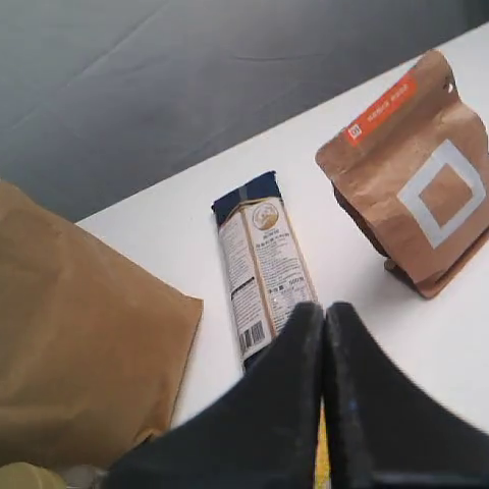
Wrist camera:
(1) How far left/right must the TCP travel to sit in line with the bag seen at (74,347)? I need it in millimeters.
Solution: 180 mm to the left.
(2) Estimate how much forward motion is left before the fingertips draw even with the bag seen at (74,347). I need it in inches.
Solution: Around 8.8 in.
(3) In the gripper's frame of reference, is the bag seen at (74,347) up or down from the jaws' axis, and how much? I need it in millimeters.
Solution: 146 mm down.
